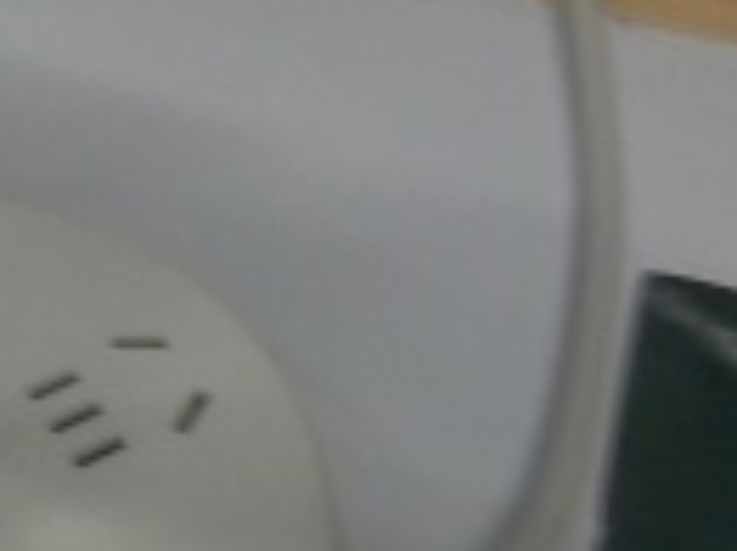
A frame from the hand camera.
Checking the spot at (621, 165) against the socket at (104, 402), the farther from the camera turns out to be the spot at (621, 165).
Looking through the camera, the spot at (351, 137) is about 0.259 metres away.
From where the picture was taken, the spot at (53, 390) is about 0.168 metres away.
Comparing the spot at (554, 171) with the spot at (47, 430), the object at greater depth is the spot at (554, 171).
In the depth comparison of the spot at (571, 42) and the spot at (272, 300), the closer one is the spot at (272, 300).
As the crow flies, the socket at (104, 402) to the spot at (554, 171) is 0.125 metres.
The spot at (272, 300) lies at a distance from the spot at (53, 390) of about 0.065 metres.
